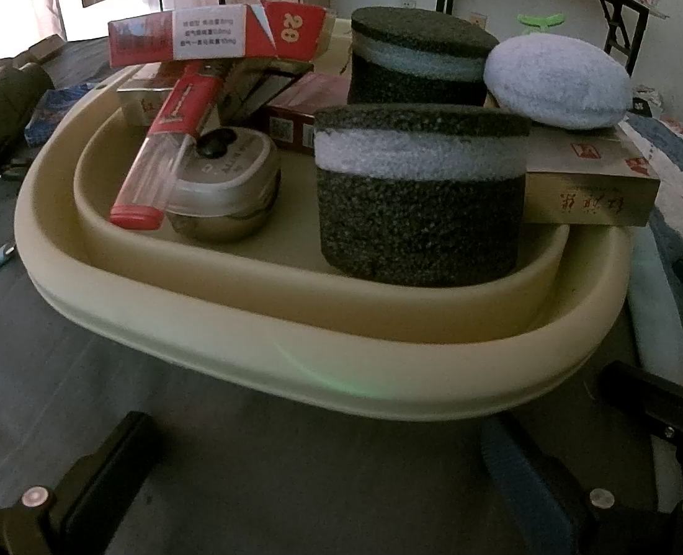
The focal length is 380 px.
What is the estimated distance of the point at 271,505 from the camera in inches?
3.60

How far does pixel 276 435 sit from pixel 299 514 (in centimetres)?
2.5

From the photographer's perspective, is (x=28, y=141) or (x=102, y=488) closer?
(x=102, y=488)

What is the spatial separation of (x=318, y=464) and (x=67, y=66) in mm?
446

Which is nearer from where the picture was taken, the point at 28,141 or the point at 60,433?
the point at 60,433

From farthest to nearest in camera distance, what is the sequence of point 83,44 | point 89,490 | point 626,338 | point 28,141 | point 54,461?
point 83,44 → point 28,141 → point 626,338 → point 54,461 → point 89,490

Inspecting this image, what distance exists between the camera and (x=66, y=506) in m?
0.05

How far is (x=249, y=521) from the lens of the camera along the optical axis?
88 mm

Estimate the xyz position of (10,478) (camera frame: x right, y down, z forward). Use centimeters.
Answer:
(-10.9, 6.4, 7.6)

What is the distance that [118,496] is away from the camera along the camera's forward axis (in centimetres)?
7.3

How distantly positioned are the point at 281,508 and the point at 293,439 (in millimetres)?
22

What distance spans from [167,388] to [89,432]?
0.103 ft

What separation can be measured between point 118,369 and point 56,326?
0.04 meters

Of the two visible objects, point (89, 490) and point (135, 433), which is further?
point (135, 433)

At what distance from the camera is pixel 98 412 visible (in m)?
0.10

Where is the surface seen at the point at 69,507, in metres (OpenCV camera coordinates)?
(-0.057, 0.048, 0.053)

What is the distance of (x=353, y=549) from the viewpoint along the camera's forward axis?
8.5cm

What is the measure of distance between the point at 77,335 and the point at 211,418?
63 mm

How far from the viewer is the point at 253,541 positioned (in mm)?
83

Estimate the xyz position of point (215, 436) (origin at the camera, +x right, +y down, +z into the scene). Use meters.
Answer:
(-0.038, 0.048, 0.103)

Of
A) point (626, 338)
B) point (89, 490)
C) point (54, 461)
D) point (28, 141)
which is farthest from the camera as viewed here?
point (28, 141)

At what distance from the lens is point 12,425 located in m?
0.09

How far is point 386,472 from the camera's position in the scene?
101 millimetres
